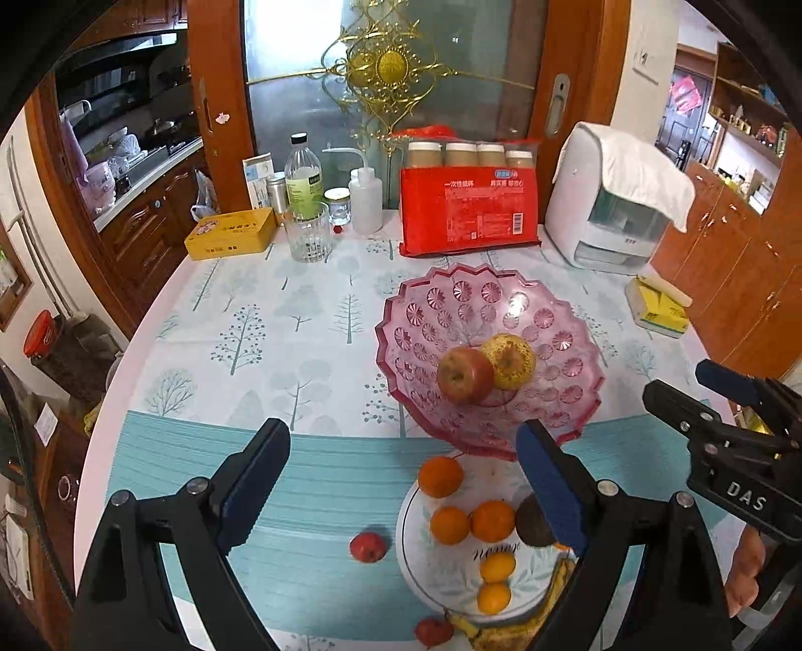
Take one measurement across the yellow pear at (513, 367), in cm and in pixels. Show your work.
Actual size ≈ 6.7 cm
Edges: (500, 334), (521, 387)
Apparent size = √((521 − 500)² + (387 − 334)²) = 57 px
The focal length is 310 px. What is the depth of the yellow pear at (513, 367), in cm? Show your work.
Distance = focal length × actual size ÷ apparent size = 310 × 6.7 ÷ 57 = 36.4 cm
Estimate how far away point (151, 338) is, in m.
0.40
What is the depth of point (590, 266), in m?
0.55
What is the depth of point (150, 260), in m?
1.08
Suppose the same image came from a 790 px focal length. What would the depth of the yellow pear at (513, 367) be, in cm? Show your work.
Distance = focal length × actual size ÷ apparent size = 790 × 6.7 ÷ 57 = 92.9 cm
